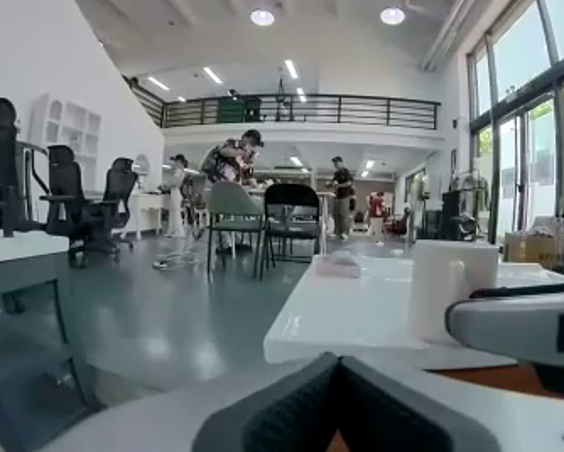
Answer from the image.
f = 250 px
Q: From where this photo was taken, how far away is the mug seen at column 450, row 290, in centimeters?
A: 17.8 cm
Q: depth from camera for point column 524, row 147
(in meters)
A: 2.632 m
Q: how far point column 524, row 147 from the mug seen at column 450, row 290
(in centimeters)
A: 434.1 cm
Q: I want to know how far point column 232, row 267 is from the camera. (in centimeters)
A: 244.2 cm
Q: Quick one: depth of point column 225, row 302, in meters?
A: 1.552 m
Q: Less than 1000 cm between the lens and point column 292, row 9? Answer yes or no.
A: Yes
